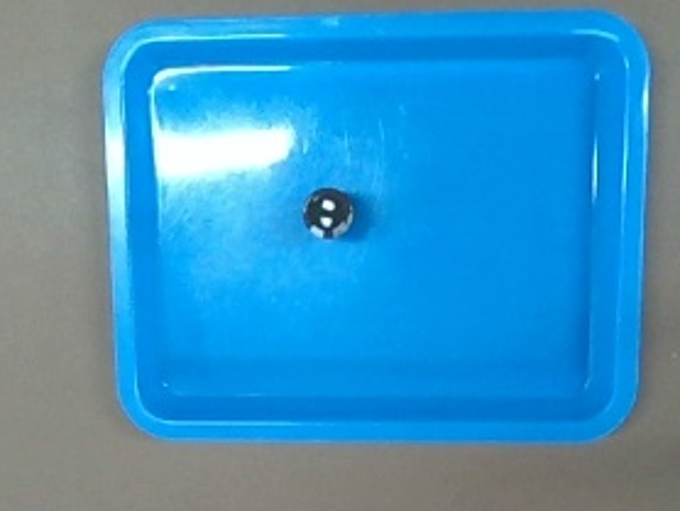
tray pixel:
column 138, row 218
